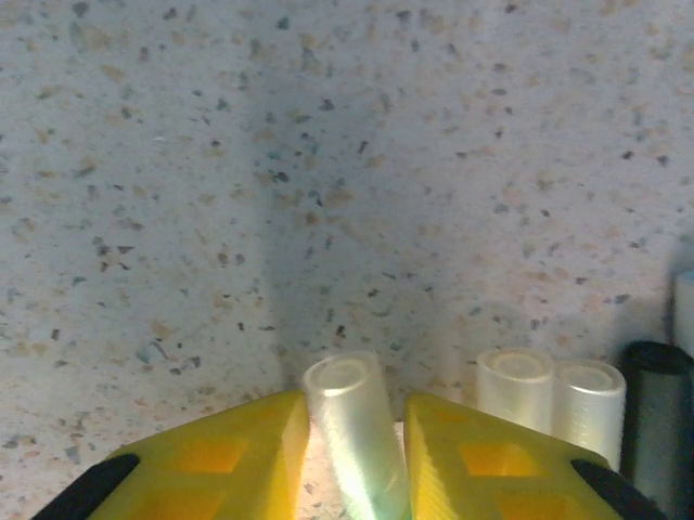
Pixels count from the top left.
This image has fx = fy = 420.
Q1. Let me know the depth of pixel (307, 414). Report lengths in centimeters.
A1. 9.2 centimeters

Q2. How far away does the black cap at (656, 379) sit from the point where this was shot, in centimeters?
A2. 8.9 centimeters

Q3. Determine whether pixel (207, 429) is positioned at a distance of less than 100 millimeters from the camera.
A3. yes

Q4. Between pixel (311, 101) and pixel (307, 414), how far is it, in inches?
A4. 2.6 inches

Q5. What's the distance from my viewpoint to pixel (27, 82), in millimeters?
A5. 72 millimeters

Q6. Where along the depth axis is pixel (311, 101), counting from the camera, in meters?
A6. 0.078 meters

